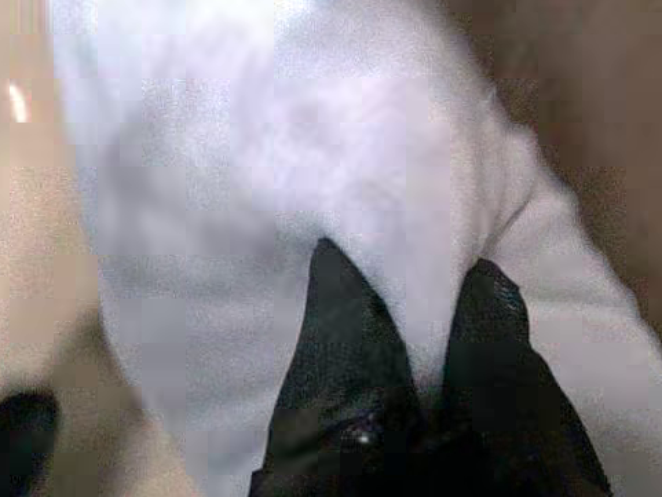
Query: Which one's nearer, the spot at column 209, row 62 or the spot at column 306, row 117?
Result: spot at column 306, row 117
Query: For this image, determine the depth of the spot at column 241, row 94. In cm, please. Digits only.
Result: 10.2
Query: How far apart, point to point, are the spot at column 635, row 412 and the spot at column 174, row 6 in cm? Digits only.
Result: 12.2
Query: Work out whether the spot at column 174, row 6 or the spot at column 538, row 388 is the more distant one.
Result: spot at column 174, row 6
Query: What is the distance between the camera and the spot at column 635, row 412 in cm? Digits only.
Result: 9.8
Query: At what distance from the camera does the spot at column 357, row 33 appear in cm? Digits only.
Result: 9.1
